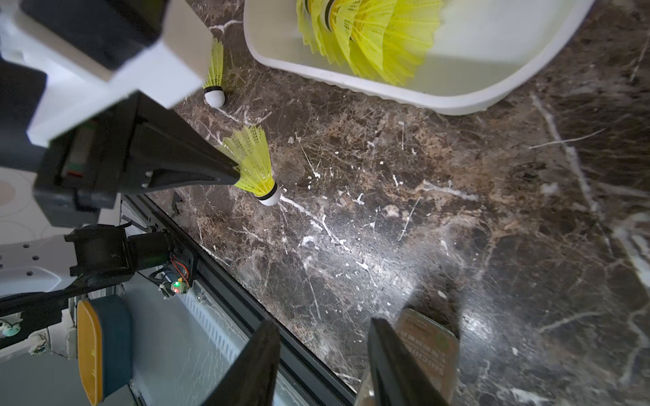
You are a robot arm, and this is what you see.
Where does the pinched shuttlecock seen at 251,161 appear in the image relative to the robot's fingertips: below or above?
above
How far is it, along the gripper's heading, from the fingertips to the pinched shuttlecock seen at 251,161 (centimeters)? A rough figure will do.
14 cm
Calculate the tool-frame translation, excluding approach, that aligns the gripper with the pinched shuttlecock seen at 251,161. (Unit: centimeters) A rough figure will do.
7 cm to the left, 3 cm up
